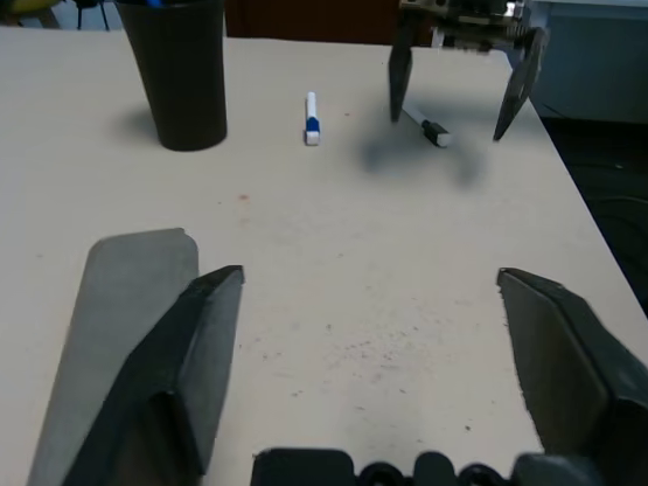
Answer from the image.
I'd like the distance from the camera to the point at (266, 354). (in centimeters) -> 21.9 cm.
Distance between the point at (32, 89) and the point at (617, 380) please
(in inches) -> 22.9 in.
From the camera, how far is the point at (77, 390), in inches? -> 6.9 in.
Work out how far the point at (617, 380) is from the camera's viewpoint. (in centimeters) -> 7.5 cm.
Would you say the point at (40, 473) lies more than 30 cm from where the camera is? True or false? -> False.
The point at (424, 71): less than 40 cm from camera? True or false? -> False.
